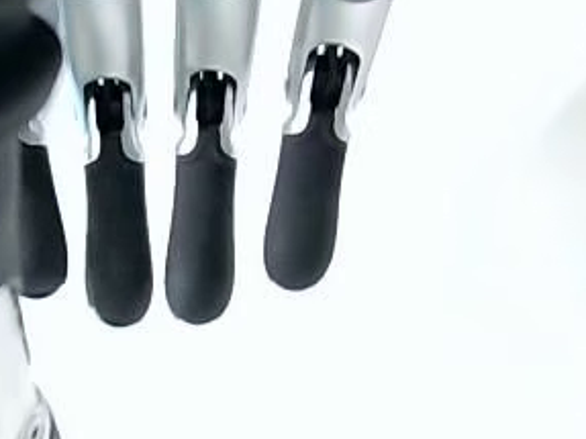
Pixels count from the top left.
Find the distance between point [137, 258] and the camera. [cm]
around 13.0 centimetres
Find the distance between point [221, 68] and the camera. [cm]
around 12.3 centimetres
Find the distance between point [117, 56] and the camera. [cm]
around 11.8 centimetres
